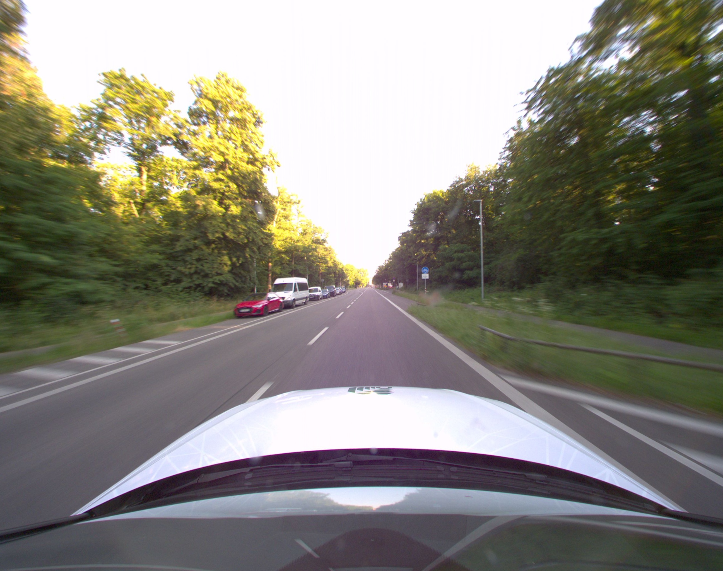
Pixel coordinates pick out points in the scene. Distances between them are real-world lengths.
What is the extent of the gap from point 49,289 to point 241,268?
1310 centimetres

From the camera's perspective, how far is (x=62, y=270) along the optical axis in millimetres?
14473

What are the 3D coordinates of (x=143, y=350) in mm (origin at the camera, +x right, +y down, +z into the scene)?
(-5972, 1771, 7242)

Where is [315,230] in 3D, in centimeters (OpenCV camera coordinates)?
(-1153, -1182, 6044)

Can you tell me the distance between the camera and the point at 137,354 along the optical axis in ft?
22.5

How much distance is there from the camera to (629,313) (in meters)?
9.68

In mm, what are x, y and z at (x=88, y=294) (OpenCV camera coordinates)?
(-13218, 493, 12865)

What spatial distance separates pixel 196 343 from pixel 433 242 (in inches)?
1357

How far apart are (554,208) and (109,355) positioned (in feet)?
62.7

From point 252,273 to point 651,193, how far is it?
2896cm

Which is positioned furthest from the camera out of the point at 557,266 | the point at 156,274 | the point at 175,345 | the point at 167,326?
the point at 156,274

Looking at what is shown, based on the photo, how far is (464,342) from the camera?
6740 millimetres

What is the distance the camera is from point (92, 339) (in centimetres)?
879

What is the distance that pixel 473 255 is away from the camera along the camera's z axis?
2926 cm

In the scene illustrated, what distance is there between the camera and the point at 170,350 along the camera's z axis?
7.00m

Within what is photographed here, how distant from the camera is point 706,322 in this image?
7.61 meters

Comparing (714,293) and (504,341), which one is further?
(714,293)

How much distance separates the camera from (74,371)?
5.64 meters

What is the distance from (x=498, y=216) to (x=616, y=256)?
245 inches

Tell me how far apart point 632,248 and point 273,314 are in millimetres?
18757

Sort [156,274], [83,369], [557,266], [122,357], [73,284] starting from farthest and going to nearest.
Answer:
[156,274], [557,266], [73,284], [122,357], [83,369]

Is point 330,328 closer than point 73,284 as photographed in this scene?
Yes
